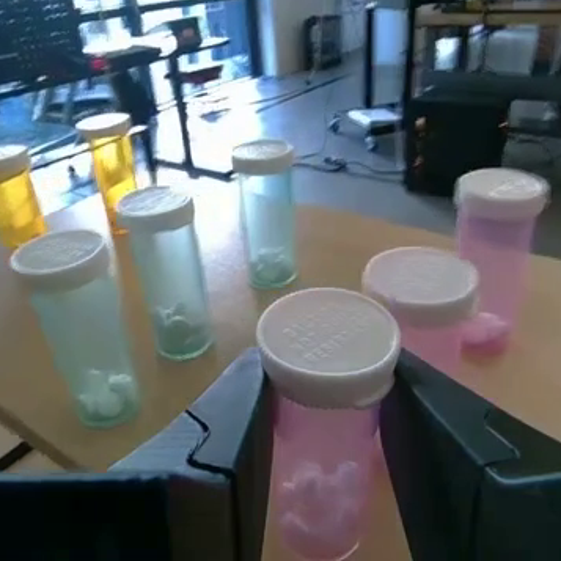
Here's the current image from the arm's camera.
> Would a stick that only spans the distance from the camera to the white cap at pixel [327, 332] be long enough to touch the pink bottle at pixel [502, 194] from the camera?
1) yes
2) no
2)
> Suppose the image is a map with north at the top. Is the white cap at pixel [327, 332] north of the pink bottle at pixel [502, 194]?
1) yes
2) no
2)
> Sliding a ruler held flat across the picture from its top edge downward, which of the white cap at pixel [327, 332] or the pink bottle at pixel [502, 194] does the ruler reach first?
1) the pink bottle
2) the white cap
1)
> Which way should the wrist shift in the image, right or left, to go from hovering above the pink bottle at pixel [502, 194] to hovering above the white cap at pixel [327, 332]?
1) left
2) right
1)
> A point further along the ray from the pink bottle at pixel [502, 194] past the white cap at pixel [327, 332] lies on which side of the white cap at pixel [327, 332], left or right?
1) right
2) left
2)
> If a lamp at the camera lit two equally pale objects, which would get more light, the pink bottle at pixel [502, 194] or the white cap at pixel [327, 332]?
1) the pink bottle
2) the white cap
2)
